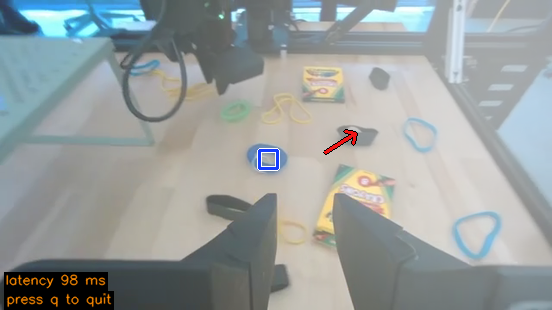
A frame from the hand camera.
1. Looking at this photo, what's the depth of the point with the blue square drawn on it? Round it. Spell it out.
thirty-eight centimetres
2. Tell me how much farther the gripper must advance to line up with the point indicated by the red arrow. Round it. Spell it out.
twenty-eight centimetres
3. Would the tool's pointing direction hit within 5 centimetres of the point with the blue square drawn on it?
no
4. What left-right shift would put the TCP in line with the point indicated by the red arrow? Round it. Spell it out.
right by ten centimetres
